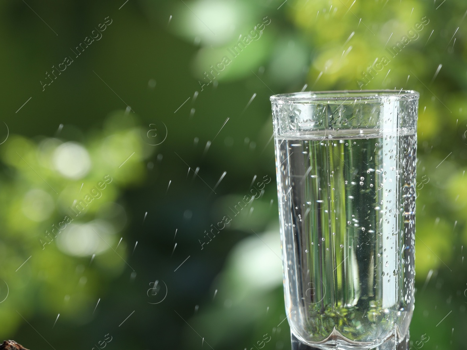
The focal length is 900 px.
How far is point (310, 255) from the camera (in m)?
0.421
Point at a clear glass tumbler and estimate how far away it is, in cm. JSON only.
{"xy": [347, 226], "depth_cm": 41.5}
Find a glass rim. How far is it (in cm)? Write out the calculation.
Position in the image: (347, 96)
Endpoints: (270, 98), (419, 94)
Span in the image = √((419 - 270)² + (98 - 94)²) = 149 px
Physical span ≈ 6.9 cm
Distance from the camera = focal length · physical span / span in the image = 900 · 6.9 / 149 = 41.7 cm
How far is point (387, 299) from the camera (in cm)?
42.3
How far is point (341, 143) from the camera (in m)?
0.411
